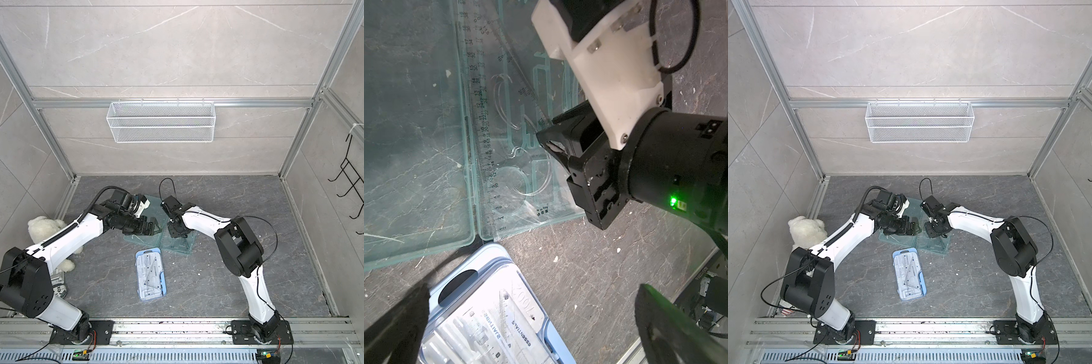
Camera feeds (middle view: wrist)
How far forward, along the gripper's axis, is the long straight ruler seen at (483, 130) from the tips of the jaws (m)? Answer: ~0.142 m.
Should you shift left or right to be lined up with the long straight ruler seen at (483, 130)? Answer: Left.
